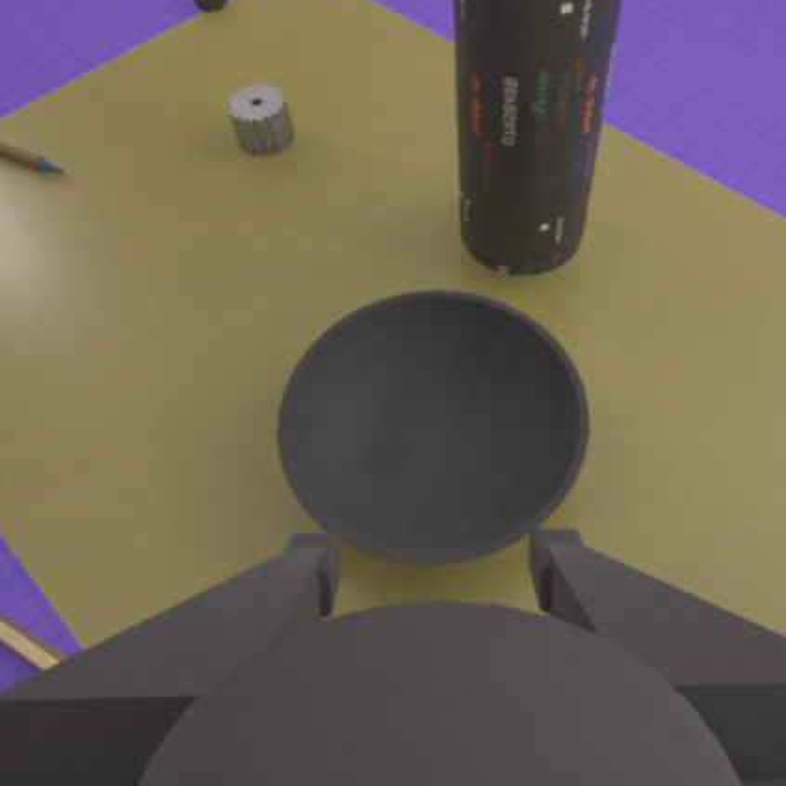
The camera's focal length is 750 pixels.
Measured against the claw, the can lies right.
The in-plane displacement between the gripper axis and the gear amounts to 0.08 m to the left and 0.11 m up.
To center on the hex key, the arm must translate left.
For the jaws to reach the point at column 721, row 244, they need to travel 0.12 m to the right, 0.05 m up and 0.17 m forward.
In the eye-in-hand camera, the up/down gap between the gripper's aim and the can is 0.11 m up.
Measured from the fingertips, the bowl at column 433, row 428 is 0.11 m away.
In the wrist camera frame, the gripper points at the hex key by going down.
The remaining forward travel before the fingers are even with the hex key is 0.06 m.
